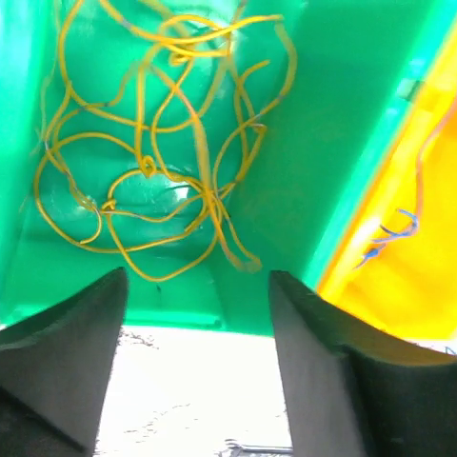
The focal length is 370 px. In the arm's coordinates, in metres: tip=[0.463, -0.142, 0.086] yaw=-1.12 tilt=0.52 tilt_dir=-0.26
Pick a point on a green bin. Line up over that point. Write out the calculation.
Green bin: pixel (365, 51)
Spot straight below the gripper: (165, 218)
Gap right in the image ≈ 0.062 m
Gap up in the image ≈ 0.081 m
Image right, in the arm's axes = (cos(yaw), sin(yaw)) = (cos(-1.12), sin(-1.12)) = (0.436, -0.900)
Image up, in the arm's axes = (-sin(yaw), cos(yaw)) = (0.900, 0.436)
Move = gap right × image right + gap up × image up = 0.062 × (0.436, -0.900) + 0.081 × (0.900, 0.436) = (0.100, -0.020) m
New position = tip + move = (0.463, -0.142) + (0.100, -0.020) = (0.563, -0.162) m
Length of the move = √(0.100² + (-0.020)²) = 0.102 m
Lined up before the move (within 0.02 m)? 0.102 ≥ 0.02, so no
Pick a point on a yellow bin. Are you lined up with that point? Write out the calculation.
Yellow bin: pixel (425, 285)
Spot straight below the gripper: (165, 218)
Gap right in the image ≈ 0.147 m
Gap up in the image ≈ -0.049 m
Image right, in the arm's axes = (cos(yaw), sin(yaw)) = (cos(-1.12), sin(-1.12)) = (0.436, -0.900)
Image up, in the arm's axes = (-sin(yaw), cos(yaw)) = (0.900, 0.436)
Move = gap right × image right + gap up × image up = 0.147 × (0.436, -0.900) + (-0.049) × (0.900, 0.436) = (0.020, -0.154) m
New position = tip + move = (0.463, -0.142) + (0.020, -0.154) = (0.483, -0.296) m
Length of the move = √(0.020² + (-0.154)²) = 0.155 m
Lined up (within 0.02 m)? 0.155 ≥ 0.02, so no
